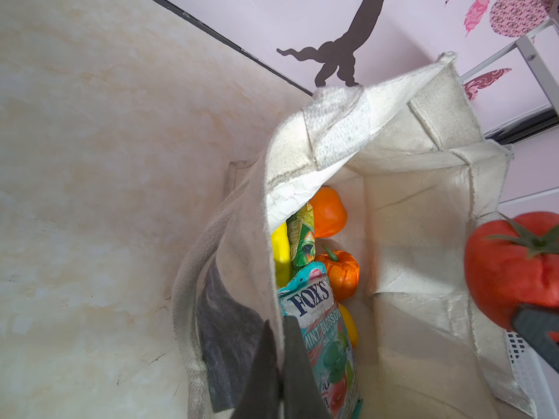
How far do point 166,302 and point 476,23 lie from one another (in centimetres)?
75.1

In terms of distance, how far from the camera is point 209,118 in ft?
1.305

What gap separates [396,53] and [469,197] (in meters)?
0.450

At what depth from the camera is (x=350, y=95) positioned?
121mm

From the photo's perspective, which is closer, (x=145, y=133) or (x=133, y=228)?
(x=133, y=228)

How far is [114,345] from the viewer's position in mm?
249

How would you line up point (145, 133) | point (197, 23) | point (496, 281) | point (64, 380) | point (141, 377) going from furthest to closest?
point (197, 23)
point (145, 133)
point (141, 377)
point (64, 380)
point (496, 281)

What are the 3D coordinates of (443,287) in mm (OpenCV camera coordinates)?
(190, 83, 276)

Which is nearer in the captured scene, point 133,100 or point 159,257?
point 159,257

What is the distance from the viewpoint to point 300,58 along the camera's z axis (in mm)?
548

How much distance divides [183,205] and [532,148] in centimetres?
97.3

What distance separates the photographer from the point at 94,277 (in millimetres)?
255

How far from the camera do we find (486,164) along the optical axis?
0.225 m

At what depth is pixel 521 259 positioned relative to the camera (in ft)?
0.521

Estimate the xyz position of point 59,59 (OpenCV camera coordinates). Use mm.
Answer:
(-287, -184, 298)

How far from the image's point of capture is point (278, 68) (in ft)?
1.802

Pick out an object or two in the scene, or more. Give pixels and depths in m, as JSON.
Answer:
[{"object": "red tomato", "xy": [534, 268], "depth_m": 0.151}, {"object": "grocery bag", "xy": [392, 145], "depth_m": 0.242}]

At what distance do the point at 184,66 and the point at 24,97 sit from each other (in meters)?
0.220
